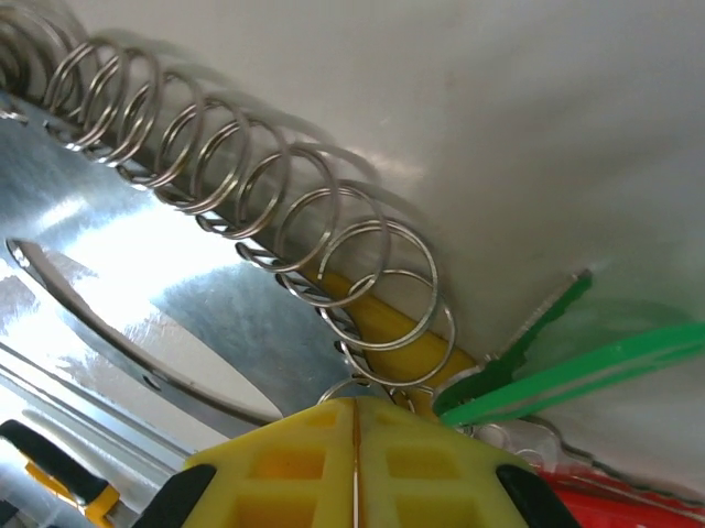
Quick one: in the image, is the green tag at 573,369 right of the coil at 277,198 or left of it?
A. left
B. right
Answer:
B. right
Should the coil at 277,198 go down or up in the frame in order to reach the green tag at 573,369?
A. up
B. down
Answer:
B. down
